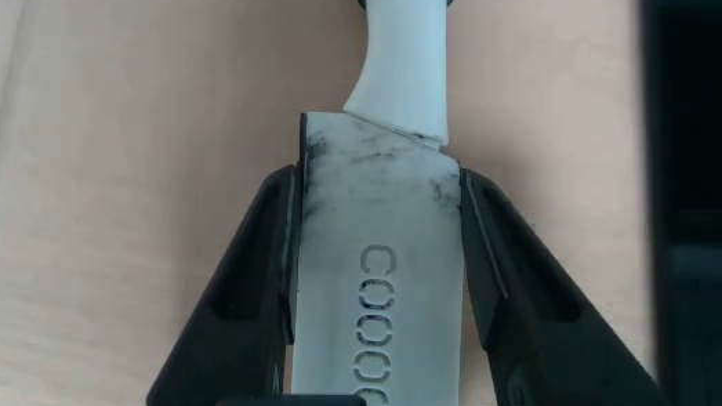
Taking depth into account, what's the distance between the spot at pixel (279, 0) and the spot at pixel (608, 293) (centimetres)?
14.1 cm

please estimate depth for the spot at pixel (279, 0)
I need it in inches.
5.9 in

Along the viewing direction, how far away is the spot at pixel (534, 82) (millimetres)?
150 mm

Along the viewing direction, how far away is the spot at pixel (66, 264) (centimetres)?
12.9 cm

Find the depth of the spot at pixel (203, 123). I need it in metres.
0.141 m

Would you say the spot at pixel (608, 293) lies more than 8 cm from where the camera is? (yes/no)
yes

